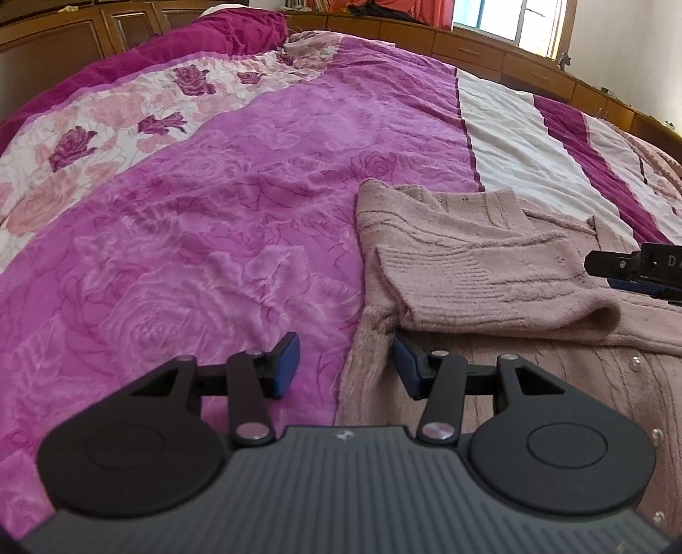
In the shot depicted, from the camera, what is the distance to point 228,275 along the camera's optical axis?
19.9 cm

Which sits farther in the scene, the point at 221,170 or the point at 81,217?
the point at 221,170

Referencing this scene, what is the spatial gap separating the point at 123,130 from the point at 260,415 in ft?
1.638

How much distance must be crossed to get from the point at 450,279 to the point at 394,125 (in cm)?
39.3

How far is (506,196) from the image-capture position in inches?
12.89

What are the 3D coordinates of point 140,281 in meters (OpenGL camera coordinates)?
(-0.145, -0.014, -0.189)

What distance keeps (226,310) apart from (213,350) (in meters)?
0.028

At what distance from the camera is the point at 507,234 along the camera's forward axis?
0.928ft

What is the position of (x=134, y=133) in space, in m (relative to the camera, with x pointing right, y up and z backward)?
(-0.314, 0.192, -0.366)

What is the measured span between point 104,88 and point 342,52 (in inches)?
31.56

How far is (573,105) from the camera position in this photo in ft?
5.648

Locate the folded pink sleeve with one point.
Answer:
(490, 298)

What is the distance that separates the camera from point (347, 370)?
0.506ft

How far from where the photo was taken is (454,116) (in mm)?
617

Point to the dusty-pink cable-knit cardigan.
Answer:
(478, 264)

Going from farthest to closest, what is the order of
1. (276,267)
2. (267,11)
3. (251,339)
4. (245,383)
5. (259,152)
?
(267,11) > (259,152) > (276,267) > (251,339) > (245,383)

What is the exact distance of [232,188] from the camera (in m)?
0.279

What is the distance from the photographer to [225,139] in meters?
0.384

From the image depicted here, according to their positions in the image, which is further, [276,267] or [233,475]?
[276,267]
